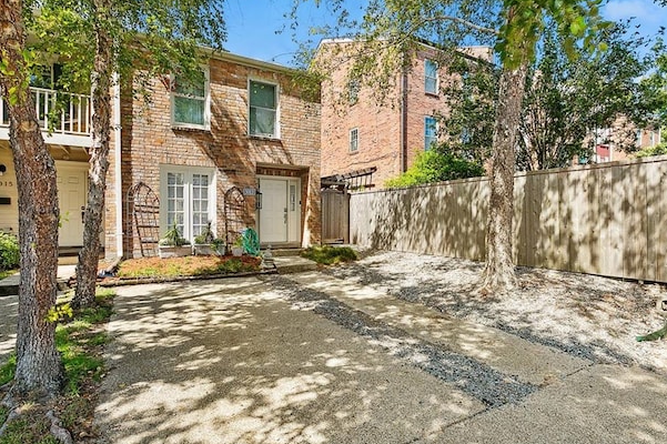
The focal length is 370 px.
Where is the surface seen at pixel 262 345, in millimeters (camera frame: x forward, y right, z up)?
(3883, -742, -1294)

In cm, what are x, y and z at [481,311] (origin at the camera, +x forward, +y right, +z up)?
(514, 205, -124)

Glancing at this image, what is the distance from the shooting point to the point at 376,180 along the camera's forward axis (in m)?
15.5

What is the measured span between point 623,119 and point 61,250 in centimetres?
1592

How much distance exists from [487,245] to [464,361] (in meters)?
3.04

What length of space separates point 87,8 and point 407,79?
37.8ft

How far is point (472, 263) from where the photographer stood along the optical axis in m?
8.35

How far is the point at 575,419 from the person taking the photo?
247 cm

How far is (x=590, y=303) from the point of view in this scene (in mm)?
5119

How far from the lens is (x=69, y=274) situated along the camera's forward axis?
23.6ft

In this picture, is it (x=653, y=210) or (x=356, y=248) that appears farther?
(x=356, y=248)

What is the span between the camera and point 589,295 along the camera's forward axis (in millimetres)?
5435

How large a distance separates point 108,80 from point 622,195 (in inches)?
315

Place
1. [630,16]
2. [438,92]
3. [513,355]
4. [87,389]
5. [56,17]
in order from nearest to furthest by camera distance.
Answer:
[87,389] < [513,355] < [56,17] < [630,16] < [438,92]

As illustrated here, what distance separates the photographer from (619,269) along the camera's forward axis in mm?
6083

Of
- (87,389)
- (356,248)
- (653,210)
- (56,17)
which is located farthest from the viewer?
(356,248)

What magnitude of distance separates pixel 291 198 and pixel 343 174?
5796 millimetres

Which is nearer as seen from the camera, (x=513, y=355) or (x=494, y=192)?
(x=513, y=355)

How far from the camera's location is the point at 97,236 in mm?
5212

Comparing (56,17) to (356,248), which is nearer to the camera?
(56,17)

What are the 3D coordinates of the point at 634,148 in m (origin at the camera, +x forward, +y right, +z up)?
(10.43, 8.43, 2.07)

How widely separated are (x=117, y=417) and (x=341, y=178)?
13911mm

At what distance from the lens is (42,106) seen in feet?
28.1
